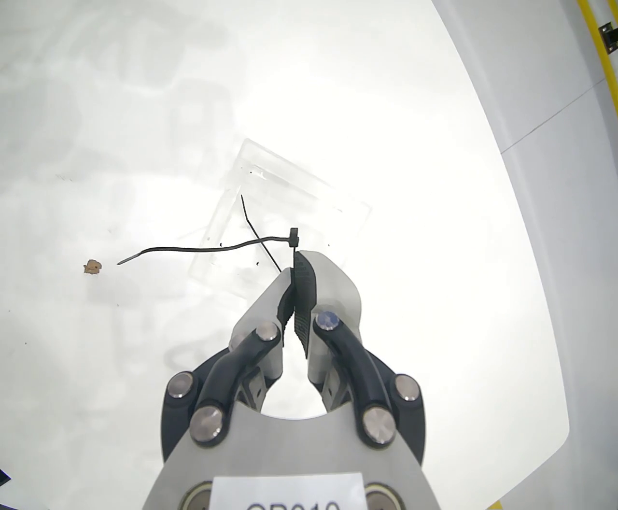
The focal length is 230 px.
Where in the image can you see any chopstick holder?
I can't spot any chopstick holder.
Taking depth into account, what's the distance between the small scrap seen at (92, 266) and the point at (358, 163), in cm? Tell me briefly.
Estimated: 22.8 centimeters.
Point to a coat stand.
I'd need a view that shows the coat stand, and this one doesn't.
